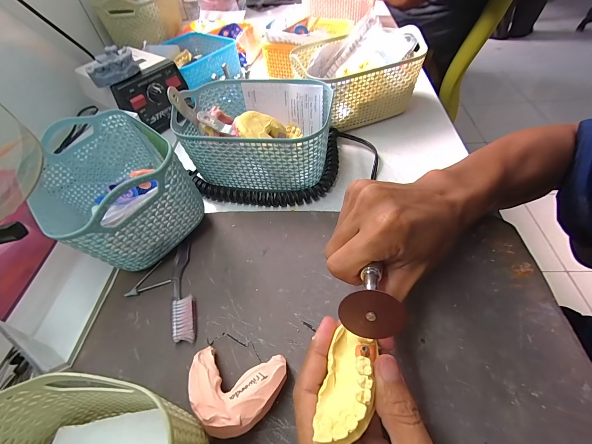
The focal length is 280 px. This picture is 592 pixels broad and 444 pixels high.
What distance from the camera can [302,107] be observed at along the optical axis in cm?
34.1

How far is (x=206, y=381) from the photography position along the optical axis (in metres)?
0.187

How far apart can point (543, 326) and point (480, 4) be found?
0.985 metres

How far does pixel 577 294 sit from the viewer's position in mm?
964

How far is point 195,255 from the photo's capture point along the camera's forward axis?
282 mm

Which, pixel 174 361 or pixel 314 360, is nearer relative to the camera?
pixel 314 360

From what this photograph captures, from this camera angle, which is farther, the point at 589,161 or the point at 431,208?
the point at 589,161

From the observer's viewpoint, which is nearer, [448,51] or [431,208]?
[431,208]

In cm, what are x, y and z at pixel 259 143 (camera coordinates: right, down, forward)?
(-3.6, -7.6, 26.8)

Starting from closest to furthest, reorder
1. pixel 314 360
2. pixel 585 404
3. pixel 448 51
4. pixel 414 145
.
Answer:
pixel 314 360, pixel 585 404, pixel 414 145, pixel 448 51

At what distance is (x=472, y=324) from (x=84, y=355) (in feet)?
1.037

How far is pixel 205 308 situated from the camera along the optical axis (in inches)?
9.73

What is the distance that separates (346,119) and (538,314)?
0.948ft

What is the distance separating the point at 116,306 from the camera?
25.5 cm

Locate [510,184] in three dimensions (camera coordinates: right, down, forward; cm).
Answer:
(20.2, -3.5, 26.2)

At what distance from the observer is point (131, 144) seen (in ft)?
1.114

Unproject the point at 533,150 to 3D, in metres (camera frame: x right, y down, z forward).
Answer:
(0.238, -0.072, 0.278)

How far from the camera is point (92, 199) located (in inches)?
13.18

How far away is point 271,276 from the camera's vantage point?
261 mm

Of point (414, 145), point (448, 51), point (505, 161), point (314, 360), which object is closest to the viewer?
point (314, 360)

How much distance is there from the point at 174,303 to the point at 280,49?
16.51 inches

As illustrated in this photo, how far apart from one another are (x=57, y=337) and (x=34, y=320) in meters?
0.041

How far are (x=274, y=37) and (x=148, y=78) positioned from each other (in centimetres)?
20.4
